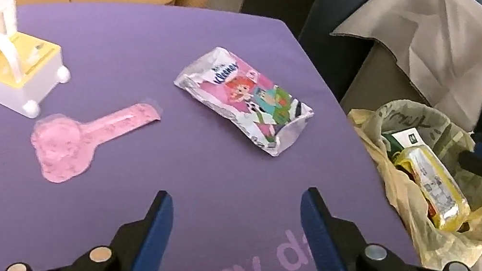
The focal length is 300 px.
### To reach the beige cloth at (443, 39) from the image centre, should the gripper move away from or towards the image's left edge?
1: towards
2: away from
2

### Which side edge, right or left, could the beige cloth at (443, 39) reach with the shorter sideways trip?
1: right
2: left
1

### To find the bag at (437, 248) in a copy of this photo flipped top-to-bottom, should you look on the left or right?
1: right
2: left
1

